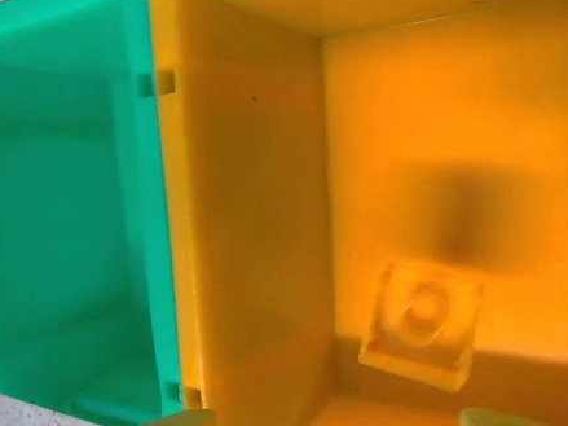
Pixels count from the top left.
I want to know how far the green bin at (30, 188) is from the camera. (in inches)
9.0 in.
Point (56, 86) closer than the yellow lego at (421, 321)?
Nope.
depth check: point (133, 187) vs point (558, 276), which is farther
Point (133, 187).
How distant is point (56, 86) from the green bin at (30, 188), in inches?
1.8 in.
Tell me the distance between the camera and point (511, 237). (in inches)
6.4 in.
Tell me the distance from the viewpoint to point (533, 20). (in inches)
6.0 in.
